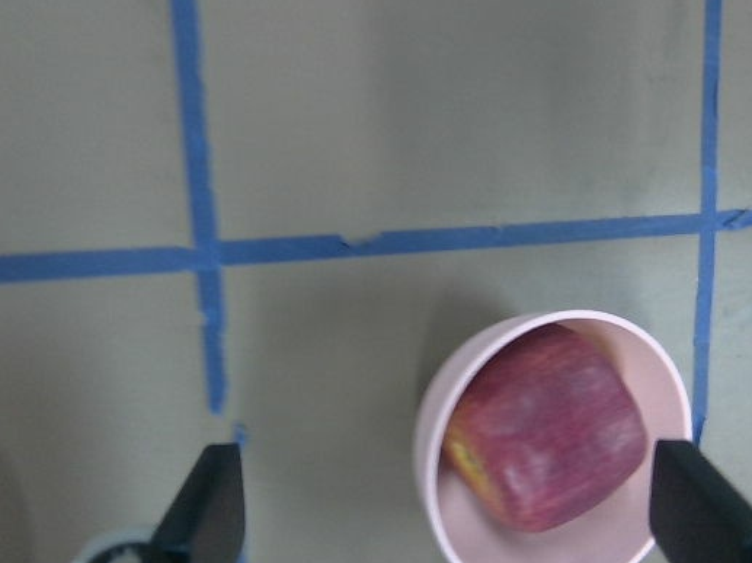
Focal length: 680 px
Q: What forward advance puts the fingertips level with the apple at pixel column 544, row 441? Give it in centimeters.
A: About 8.4 cm
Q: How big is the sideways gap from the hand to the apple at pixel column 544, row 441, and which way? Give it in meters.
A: Right by 0.041 m
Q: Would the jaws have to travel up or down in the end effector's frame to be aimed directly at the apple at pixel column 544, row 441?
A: Down
